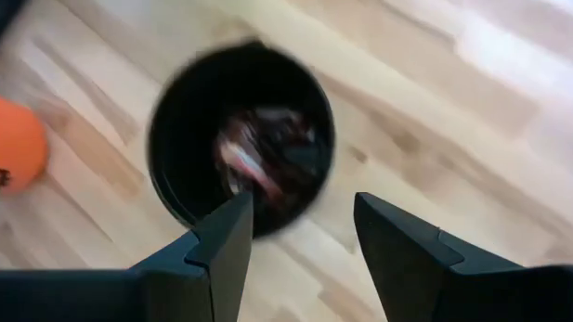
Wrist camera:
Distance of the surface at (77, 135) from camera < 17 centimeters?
no

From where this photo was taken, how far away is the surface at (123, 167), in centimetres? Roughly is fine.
37 centimeters

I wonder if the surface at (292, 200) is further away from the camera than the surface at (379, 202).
yes

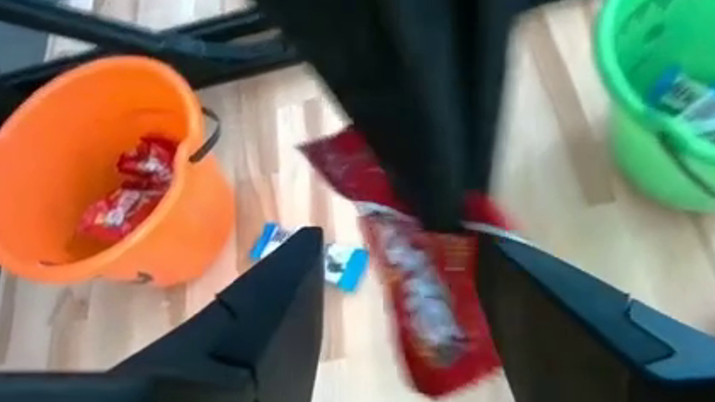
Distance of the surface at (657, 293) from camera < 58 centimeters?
yes

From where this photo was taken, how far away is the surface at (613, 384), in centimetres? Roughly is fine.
6 centimeters

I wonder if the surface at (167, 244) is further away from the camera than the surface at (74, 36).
no

